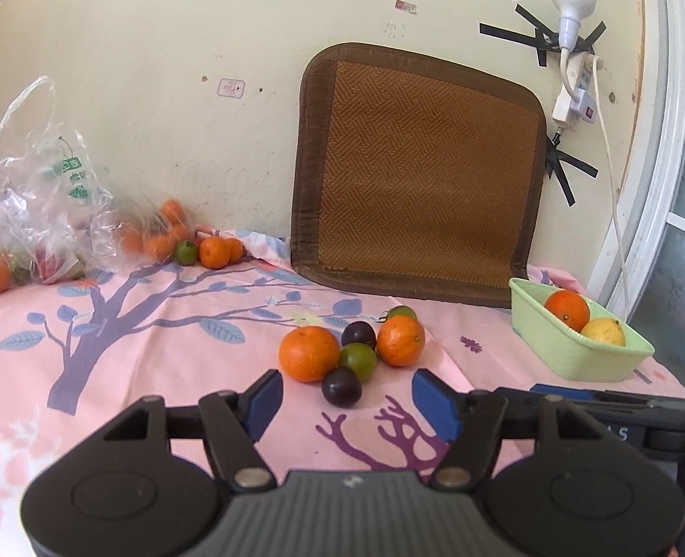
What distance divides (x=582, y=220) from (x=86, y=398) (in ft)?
2.532

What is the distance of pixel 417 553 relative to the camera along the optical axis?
38 millimetres

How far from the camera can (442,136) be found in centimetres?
42.8

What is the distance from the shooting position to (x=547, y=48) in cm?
38.6

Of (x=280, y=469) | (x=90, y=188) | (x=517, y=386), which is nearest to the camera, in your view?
(x=280, y=469)

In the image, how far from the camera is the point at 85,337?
19.8 centimetres

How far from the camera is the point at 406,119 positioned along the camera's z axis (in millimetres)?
413

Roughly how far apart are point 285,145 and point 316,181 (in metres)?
0.064

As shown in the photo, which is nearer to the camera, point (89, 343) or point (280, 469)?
point (280, 469)

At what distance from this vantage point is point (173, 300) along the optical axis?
10.96 inches

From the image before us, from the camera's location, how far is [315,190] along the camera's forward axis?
43.8 centimetres

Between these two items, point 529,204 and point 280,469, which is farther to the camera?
point 529,204

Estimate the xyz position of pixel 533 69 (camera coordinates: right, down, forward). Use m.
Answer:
(0.307, -0.349, 0.412)

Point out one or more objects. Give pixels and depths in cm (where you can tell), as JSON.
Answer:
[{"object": "pink cloth", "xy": [163, 348], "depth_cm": 21.5}, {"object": "clear plastic bag", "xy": [36, 198]}, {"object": "pale green basket", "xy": [572, 358], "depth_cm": 27.0}, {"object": "brown woven mat", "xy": [417, 176], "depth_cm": 44.7}]

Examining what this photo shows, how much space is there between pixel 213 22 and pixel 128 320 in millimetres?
380

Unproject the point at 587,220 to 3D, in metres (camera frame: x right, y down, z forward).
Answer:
(0.497, -0.127, 0.551)

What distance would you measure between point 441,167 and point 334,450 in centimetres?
40.0

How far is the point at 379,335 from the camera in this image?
0.256 meters
